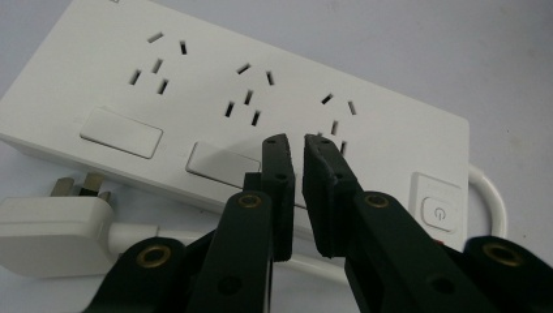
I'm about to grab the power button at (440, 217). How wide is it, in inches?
0.5 inches
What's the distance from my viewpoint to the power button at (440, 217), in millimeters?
131 millimeters
